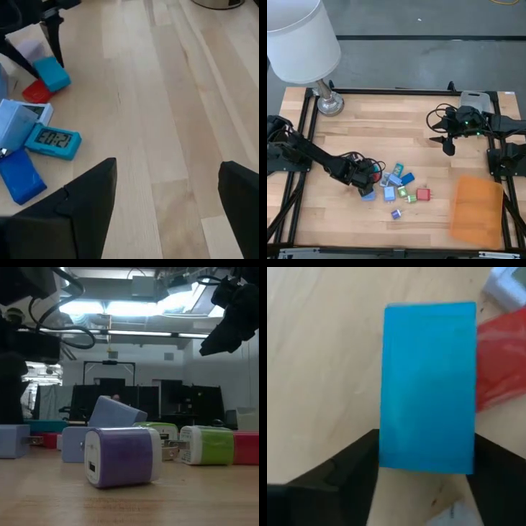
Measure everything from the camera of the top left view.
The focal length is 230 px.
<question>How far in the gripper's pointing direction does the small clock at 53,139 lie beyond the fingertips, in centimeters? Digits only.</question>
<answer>18.4</answer>
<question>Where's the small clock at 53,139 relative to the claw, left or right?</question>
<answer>left</answer>
